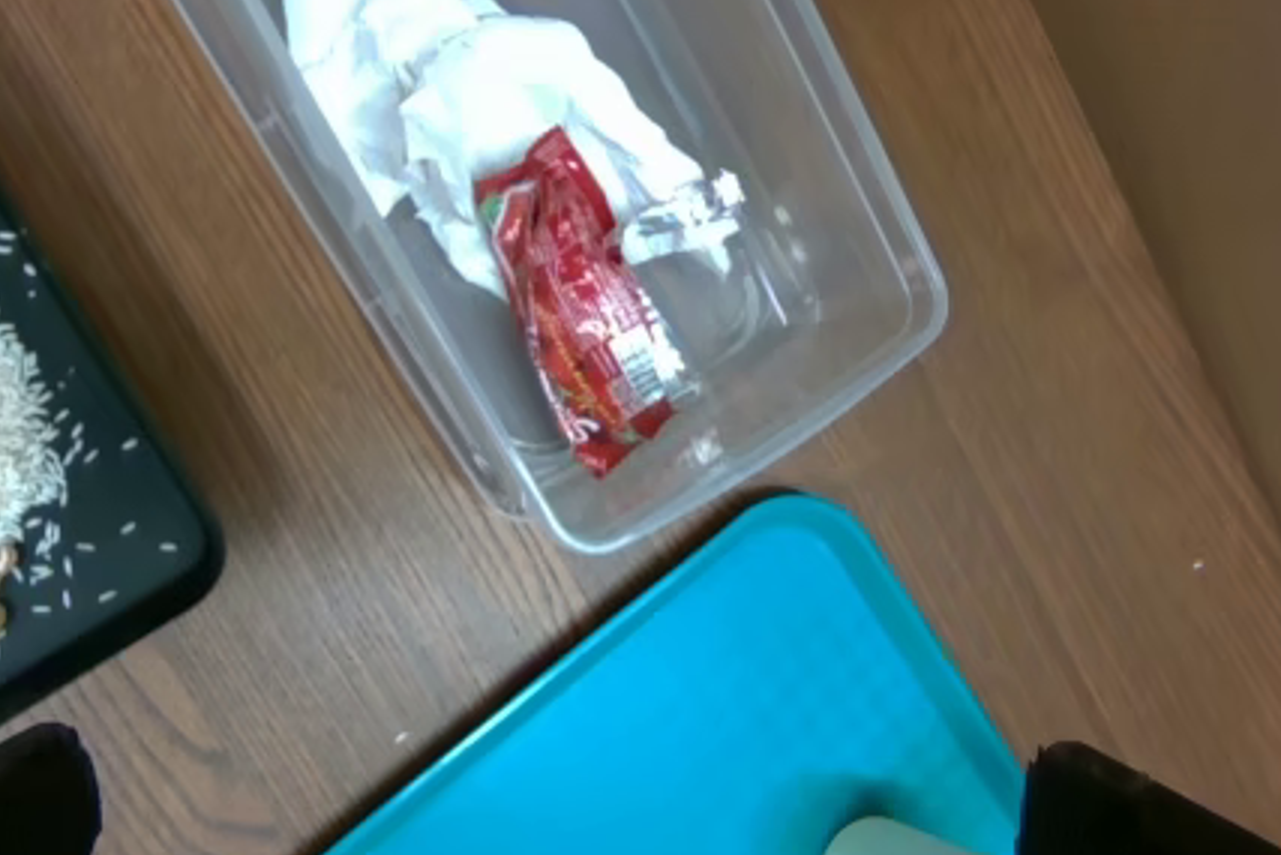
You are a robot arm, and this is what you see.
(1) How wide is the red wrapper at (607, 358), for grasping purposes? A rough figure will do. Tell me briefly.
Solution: About 5 cm, judging by the image.
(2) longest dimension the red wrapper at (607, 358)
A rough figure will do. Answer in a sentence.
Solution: My estimate is 12 cm.
